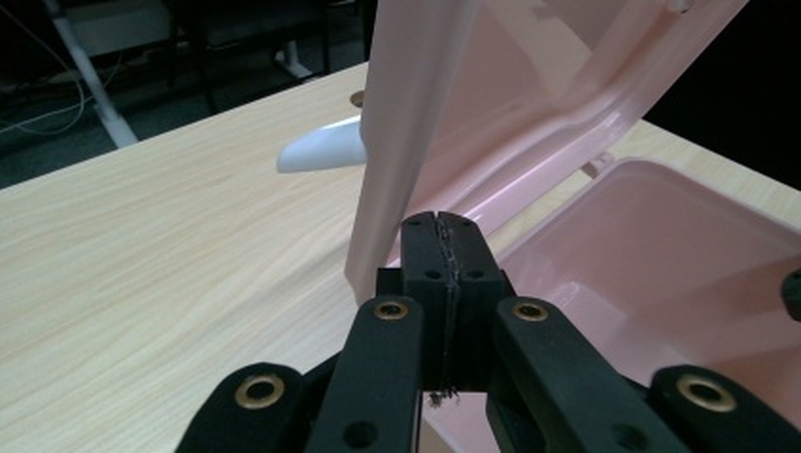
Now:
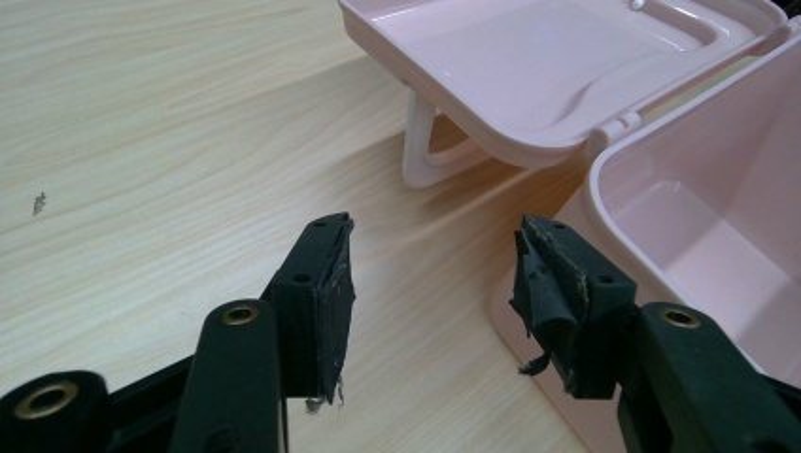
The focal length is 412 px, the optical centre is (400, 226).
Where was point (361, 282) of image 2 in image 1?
hidden
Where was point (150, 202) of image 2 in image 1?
[68, 392]
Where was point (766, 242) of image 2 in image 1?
[669, 337]
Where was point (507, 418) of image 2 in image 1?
out of view
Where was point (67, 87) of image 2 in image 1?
[3, 286]
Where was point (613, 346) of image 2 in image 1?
on the gripper
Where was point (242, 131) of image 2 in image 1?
[166, 303]
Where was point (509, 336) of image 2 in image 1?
out of view
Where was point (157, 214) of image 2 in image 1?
[75, 403]
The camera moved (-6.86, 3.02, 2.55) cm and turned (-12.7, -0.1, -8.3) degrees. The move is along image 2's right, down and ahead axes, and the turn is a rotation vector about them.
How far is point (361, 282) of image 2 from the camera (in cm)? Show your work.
Match in image 1: hidden, so can't triangulate
Estimated depth ≈ 24.6 cm
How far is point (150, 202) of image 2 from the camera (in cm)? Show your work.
Match in image 1: (68, 392)
Lens distortion: small
Corrected for the turn = (68, 392) rotated by (12.7, 0.1, 8.3) degrees = (72, 247)
Parallax in x = 72 - 150 = -78 px
Pixels from centre = 72 - 400 = -328 px
Depth = (focal length × move right - pixels from centre × move ahead) / parallax = (412 × (-6.86) - (-328) × 2.55) / (-78) = (-2826.32 - (-836.4)) / (-78) = -1989.92 / (-78) = 25.5 cm
